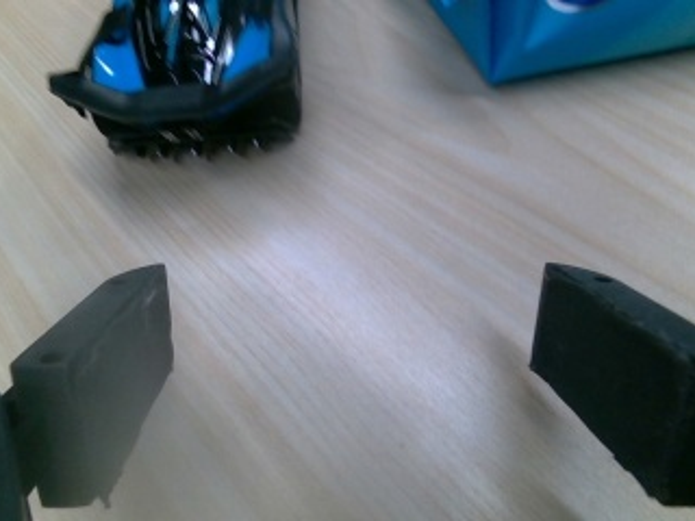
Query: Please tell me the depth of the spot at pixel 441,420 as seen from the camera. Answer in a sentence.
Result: From the lens, the spot at pixel 441,420 is about 11.0 cm away.
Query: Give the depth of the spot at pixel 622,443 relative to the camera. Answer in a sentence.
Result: From where the picture was taken, the spot at pixel 622,443 is about 7.4 cm away.
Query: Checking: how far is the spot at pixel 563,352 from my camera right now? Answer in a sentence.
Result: The spot at pixel 563,352 is at a depth of 8.6 cm.
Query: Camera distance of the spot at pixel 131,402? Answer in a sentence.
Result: In this image, the depth of the spot at pixel 131,402 is roughly 7.7 cm.
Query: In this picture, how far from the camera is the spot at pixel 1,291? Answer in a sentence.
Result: In this image, the depth of the spot at pixel 1,291 is roughly 13.0 cm.
